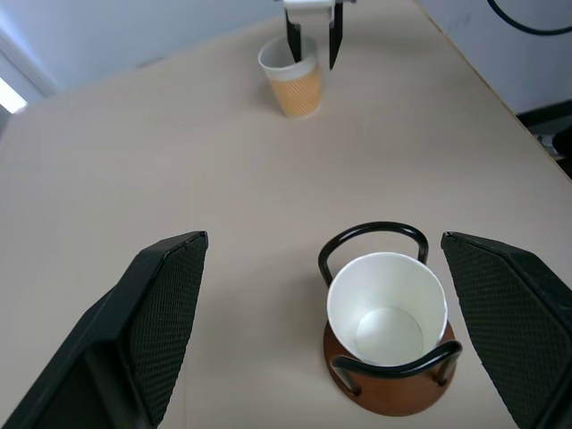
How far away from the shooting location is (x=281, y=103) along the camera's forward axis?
1.486 ft

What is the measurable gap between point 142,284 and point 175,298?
0.013 m

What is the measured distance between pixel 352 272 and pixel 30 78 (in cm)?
97.9

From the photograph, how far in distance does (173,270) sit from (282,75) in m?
0.377

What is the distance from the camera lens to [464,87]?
16.57 inches

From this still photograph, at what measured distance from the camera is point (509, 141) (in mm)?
362

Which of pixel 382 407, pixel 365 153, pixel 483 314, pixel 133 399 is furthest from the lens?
pixel 365 153

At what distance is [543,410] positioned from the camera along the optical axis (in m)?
0.064

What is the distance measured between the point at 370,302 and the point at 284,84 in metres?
0.277

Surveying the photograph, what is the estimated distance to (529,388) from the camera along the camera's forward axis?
6.7 cm

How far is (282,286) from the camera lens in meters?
0.331

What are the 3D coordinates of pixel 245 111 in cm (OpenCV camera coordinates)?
(-5.7, -14.6, 49.3)

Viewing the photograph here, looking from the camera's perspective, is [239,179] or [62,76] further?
[62,76]

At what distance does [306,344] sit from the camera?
30.0 cm

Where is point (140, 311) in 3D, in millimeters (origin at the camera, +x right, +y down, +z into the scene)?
(-26, 17, 63)

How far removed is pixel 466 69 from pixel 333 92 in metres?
0.166

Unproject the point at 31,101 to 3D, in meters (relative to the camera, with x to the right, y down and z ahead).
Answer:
(-0.643, -0.290, 0.880)

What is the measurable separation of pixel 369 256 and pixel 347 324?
0.217ft

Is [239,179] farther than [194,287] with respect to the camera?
Yes

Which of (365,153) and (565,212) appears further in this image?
(365,153)

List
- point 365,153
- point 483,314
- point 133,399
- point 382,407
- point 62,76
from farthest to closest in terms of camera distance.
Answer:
point 62,76 > point 365,153 > point 382,407 > point 483,314 > point 133,399

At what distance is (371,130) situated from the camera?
415mm

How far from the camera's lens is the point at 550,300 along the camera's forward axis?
0.063 m
